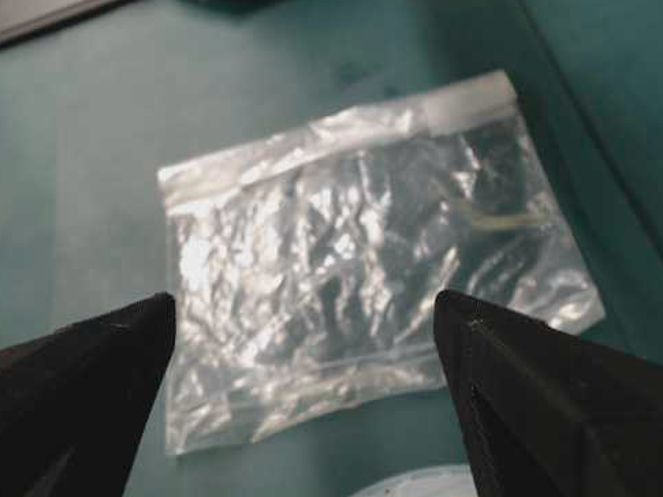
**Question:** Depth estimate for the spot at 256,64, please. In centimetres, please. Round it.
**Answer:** About 60 centimetres.

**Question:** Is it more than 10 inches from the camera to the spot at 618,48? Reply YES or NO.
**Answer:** YES.

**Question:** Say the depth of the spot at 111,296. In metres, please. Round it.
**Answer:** About 0.51 metres.

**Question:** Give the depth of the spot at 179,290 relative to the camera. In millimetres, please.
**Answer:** About 496 millimetres.

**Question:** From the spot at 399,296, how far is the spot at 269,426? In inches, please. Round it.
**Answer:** About 4 inches.

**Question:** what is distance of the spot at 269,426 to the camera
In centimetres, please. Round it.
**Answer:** About 43 centimetres.

